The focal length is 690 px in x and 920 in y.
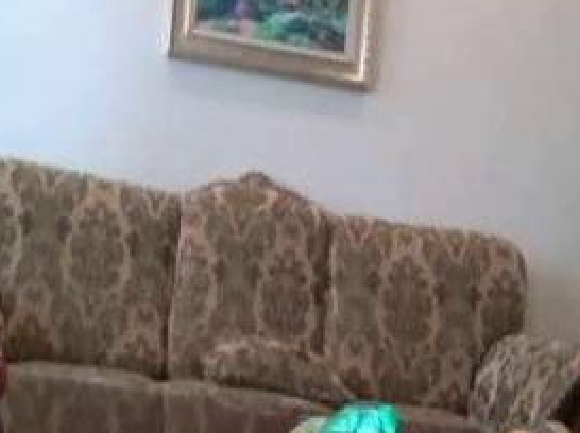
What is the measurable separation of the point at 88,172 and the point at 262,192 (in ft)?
2.346

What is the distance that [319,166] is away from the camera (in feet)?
9.352

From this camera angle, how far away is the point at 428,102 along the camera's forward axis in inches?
114.54

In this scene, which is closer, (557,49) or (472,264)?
(472,264)

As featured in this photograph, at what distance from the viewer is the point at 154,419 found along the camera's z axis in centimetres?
103.8

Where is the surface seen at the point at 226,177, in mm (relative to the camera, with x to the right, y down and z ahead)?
(-253, -114, 2815)

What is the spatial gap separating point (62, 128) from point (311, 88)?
988 mm

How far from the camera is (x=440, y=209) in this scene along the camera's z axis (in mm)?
2877

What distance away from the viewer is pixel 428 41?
115.27 inches

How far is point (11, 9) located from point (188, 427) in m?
2.162

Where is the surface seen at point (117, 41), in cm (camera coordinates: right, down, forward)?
(-67.2, -50.9, 281.5)

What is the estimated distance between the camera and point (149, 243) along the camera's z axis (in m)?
2.468

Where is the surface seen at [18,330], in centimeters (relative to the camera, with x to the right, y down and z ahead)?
(-91.2, 28.8, 232.8)

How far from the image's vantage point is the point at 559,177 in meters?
2.938

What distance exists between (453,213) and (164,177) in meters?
1.189

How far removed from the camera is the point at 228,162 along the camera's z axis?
281.9 cm

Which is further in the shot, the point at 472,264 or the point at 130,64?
the point at 130,64

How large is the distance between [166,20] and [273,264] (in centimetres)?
89.8

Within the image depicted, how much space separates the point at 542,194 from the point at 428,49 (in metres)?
0.671

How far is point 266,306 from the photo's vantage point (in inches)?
96.18

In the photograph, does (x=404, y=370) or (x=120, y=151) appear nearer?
(x=404, y=370)
